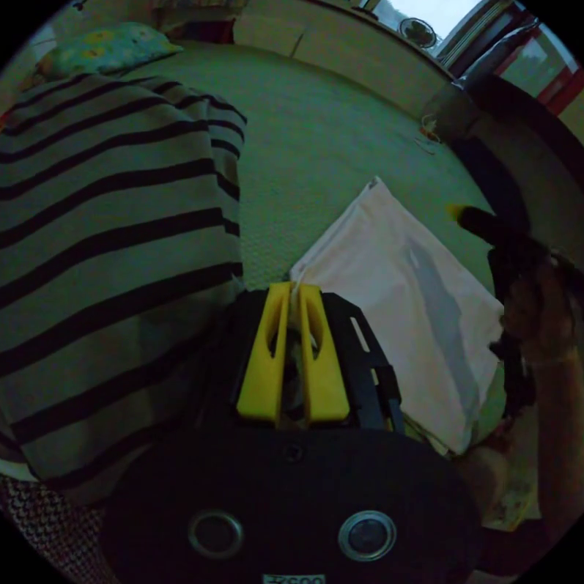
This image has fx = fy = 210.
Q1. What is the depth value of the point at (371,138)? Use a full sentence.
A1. Along the camera's viewing axis, the point at (371,138) is 0.504m out.

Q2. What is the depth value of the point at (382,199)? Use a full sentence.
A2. Along the camera's viewing axis, the point at (382,199) is 0.371m out.

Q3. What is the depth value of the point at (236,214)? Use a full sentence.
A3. Along the camera's viewing axis, the point at (236,214) is 0.223m out.

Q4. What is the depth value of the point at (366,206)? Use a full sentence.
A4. Along the camera's viewing axis, the point at (366,206) is 0.343m out.

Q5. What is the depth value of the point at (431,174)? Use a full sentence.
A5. Along the camera's viewing axis, the point at (431,174) is 0.587m out.

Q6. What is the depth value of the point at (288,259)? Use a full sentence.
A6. Along the camera's viewing axis, the point at (288,259) is 0.259m out.

